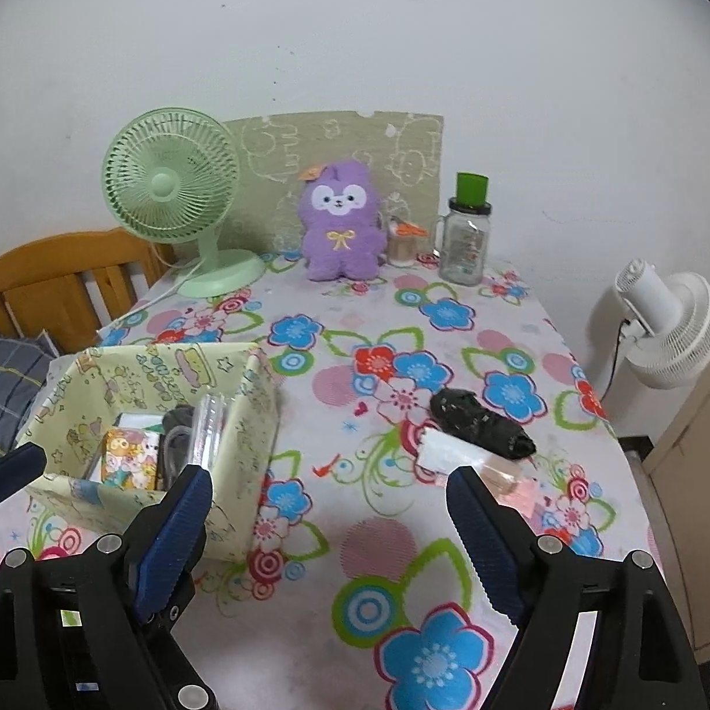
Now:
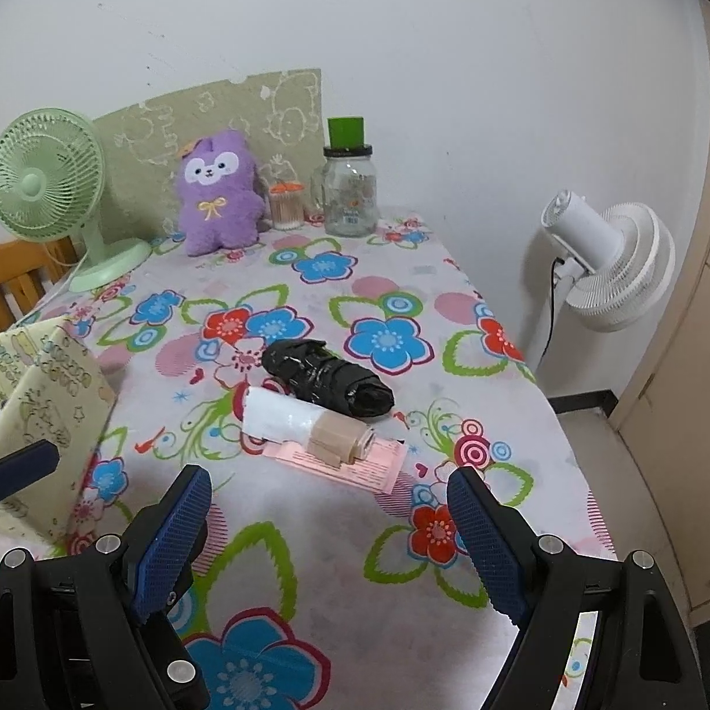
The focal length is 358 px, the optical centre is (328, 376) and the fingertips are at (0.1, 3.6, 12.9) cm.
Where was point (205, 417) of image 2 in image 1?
[377, 448]
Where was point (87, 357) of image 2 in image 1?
[269, 383]
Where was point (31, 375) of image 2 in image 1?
[242, 404]
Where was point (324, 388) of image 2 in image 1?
[485, 435]
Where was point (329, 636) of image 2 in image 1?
[494, 621]
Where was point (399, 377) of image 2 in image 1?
[526, 426]
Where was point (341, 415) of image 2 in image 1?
[501, 457]
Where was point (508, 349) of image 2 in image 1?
[597, 409]
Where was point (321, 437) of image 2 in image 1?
[487, 474]
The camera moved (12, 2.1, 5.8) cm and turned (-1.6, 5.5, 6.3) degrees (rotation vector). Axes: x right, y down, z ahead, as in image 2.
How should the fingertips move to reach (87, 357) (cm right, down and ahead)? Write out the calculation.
Same point in image 1: (269, 383)
Lens distortion: too large to triangulate
Depth by eye ≈ 24.8 cm
Right of the camera ≈ -20.0 cm
Down from the camera ≈ -1.6 cm
Offset = (right, down, depth) - fingertips = (-20.0, -1.6, 24.8) - (0.1, 3.6, 12.9) = (-20.1, -5.2, 11.9) cm
Would the fingertips close on that exact spot? no
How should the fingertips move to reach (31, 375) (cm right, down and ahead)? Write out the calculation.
Same point in image 1: (242, 404)
Lens distortion: too large to triangulate
Depth by eye ≈ 17.9 cm
Right of the camera ≈ -20.0 cm
Down from the camera ≈ 0.0 cm
Offset = (right, down, depth) - fingertips = (-20.0, 0.0, 17.9) - (0.1, 3.6, 12.9) = (-20.1, -3.6, 5.0) cm
Would the fingertips close on that exact spot? no
